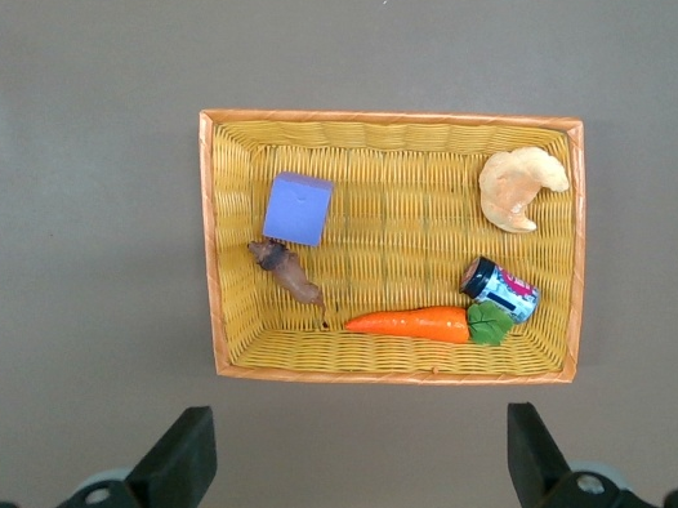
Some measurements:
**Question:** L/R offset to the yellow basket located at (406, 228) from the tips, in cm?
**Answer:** Right 2.7 cm.

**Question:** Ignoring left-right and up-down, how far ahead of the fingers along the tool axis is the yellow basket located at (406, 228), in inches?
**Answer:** About 16.5 in.

